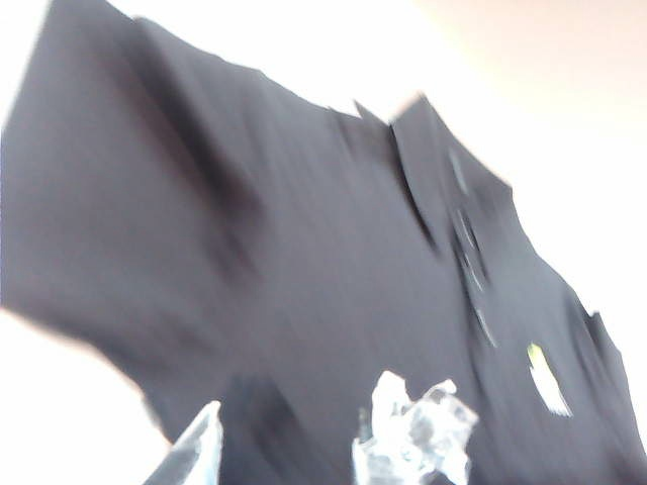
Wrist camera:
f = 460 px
Projected onto the approach axis, the distance from the fingertips to the black cloth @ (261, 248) comes to 15 cm.
The side offset from the fingertips to the black cloth works out to 3 cm left.
